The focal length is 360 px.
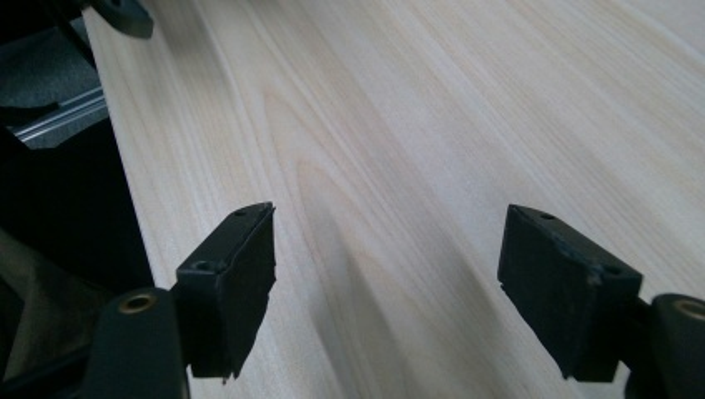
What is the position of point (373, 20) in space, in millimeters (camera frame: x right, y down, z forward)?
(10, -86, 174)

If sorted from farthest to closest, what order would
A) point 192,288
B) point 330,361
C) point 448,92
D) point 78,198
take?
point 78,198 → point 448,92 → point 330,361 → point 192,288

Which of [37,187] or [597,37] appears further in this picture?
[37,187]

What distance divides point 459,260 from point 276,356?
6.9 centimetres

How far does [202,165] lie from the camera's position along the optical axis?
0.15 meters

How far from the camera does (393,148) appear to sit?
14.4 cm

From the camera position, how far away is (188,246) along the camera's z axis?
0.454 feet

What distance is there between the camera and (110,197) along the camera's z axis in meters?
0.26

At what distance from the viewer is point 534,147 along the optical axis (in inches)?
5.37

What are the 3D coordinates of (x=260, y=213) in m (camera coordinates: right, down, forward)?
(-0.023, 0.004, 0.090)

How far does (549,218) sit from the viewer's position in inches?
3.31

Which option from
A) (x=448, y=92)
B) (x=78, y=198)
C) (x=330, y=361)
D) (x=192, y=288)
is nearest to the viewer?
(x=192, y=288)

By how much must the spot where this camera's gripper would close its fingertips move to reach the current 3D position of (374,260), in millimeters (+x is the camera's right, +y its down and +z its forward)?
(-1, 15, 15)

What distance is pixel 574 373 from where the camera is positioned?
0.223 ft

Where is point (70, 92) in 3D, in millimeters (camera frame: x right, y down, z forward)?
(-809, -308, 1031)

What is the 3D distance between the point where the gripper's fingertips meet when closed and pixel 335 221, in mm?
27

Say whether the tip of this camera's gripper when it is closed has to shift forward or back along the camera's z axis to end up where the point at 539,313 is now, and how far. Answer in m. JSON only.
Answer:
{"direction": "back", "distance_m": 0.034}

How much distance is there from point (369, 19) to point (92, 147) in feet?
0.78

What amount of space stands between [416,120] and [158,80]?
127 mm

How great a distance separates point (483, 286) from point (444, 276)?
0.01 meters

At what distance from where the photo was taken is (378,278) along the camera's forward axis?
12.4 centimetres

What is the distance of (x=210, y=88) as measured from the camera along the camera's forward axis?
0.556 feet

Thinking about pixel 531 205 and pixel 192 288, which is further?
pixel 531 205

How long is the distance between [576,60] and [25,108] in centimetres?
132.6

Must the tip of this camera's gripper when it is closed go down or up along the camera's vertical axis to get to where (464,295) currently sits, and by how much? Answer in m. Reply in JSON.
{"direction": "down", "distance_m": 0.025}

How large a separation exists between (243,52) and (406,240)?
12.2cm

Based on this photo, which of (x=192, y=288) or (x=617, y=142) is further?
(x=617, y=142)
